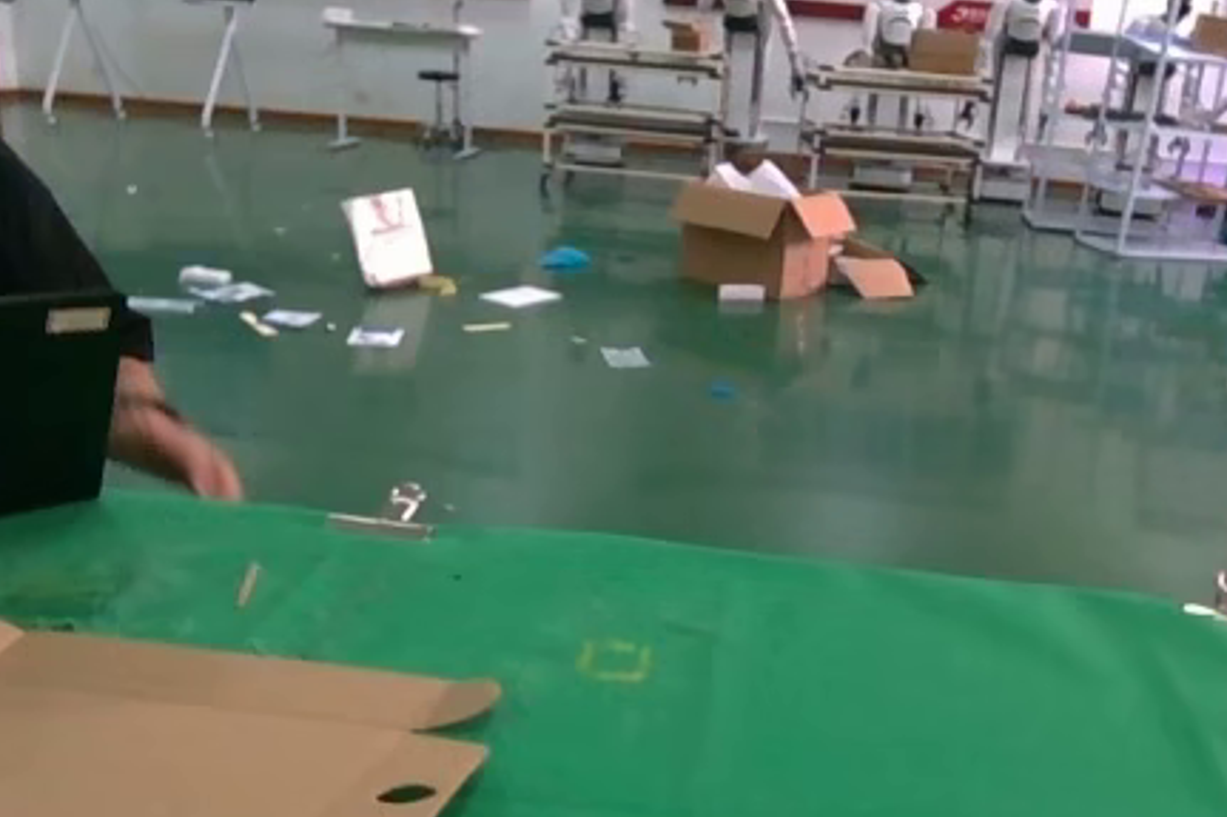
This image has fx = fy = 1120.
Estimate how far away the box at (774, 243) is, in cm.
441.9
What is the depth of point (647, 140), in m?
6.27
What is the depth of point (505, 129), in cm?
638.4
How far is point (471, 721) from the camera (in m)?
0.58
